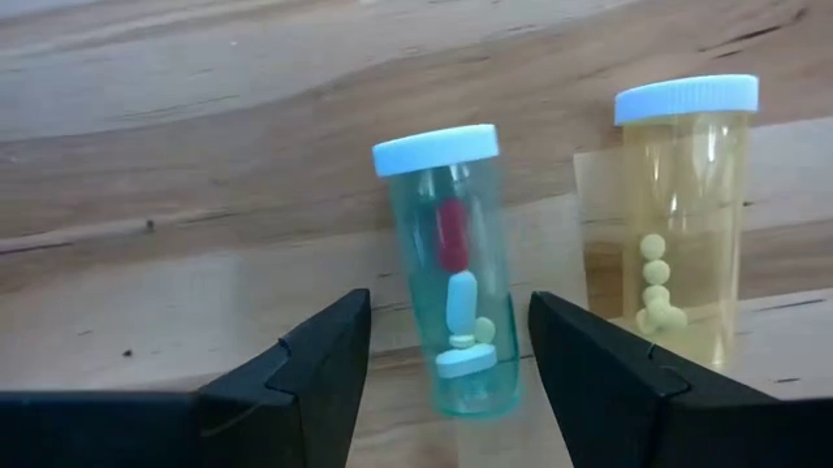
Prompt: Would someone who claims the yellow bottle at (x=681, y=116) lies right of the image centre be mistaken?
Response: no

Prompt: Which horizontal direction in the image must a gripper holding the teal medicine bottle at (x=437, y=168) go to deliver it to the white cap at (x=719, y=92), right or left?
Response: right

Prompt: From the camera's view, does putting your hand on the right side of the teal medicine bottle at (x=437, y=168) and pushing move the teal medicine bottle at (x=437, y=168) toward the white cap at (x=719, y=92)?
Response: no

